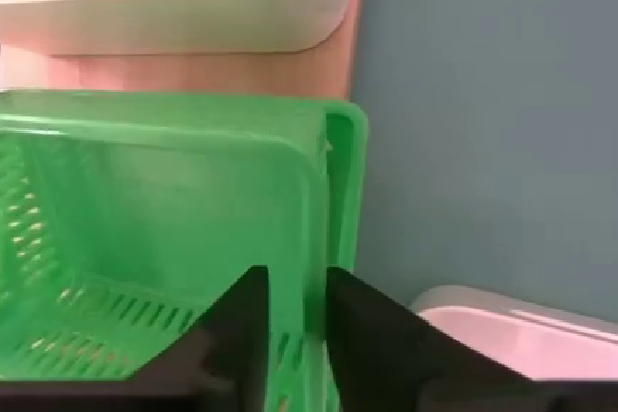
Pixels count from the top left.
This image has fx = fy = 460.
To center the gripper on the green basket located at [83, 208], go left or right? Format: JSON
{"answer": "left"}

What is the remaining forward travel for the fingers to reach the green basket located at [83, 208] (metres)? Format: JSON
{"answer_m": 0.099}

